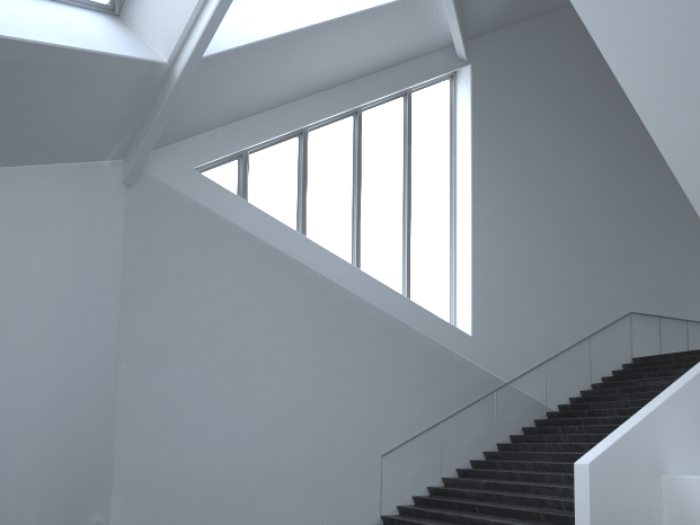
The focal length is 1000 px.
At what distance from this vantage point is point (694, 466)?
1426 centimetres

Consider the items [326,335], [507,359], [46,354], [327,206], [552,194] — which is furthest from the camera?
[552,194]

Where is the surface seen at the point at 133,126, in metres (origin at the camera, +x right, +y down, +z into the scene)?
(-3.31, -2.08, 15.69)

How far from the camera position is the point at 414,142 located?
2107 centimetres

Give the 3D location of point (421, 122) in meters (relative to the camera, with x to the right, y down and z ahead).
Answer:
(1.51, -2.97, 21.26)

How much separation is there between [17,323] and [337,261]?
6.97 metres

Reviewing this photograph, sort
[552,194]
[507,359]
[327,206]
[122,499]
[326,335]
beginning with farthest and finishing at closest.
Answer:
[552,194] > [507,359] > [327,206] > [326,335] > [122,499]

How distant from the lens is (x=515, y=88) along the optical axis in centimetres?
2226

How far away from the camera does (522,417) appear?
2101 centimetres

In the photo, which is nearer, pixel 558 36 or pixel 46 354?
pixel 46 354

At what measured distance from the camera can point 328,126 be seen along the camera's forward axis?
19.8m

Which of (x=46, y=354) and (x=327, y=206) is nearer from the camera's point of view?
(x=46, y=354)

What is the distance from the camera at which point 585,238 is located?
2299 cm

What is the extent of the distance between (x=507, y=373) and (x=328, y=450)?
4.84 meters

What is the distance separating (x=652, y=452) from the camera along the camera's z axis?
529 inches

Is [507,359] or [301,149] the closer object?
[301,149]

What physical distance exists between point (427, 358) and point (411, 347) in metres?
0.46

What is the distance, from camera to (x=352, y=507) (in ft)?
59.5

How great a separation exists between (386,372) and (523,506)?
425cm

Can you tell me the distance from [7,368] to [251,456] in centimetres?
538

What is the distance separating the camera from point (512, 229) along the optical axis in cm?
2159

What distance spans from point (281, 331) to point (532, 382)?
21.0 ft

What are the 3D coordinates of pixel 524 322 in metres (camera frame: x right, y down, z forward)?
(3.78, 1.30, 21.43)
